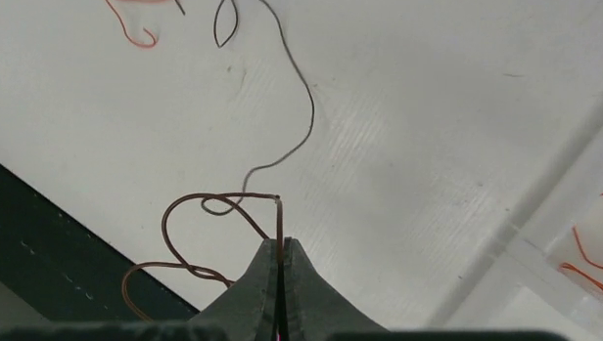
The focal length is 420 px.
The photo places pixel x=444, y=177 at a depth of 37.5 cm.
Pixel x=347, y=273 lies at roughly 40.4 cm from the camera.
Pixel x=444, y=177 and pixel x=251, y=212 sit about 18.5 cm from each other.
The estimated depth of pixel x=381, y=11 from the camera is 37.3 cm.
Judging by eye, pixel x=251, y=212 is 41.8 cm from the camera.
Between pixel x=476, y=288 and pixel x=44, y=169, the one that lies farther from the camera is pixel x=44, y=169.
